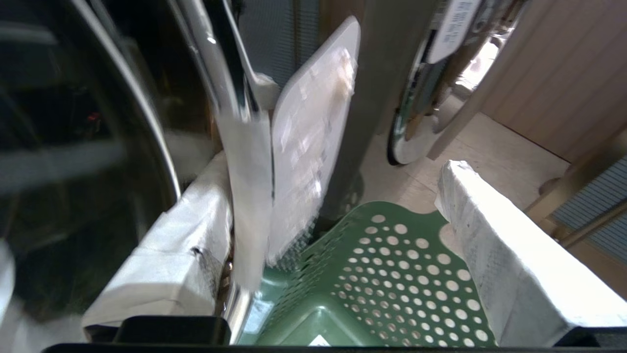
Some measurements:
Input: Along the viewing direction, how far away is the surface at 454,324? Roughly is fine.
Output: 47 centimetres
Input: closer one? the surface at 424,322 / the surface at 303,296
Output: The surface at 424,322
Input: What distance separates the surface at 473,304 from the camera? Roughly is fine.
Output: 44 centimetres
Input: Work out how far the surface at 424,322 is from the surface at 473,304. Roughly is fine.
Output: 9 centimetres
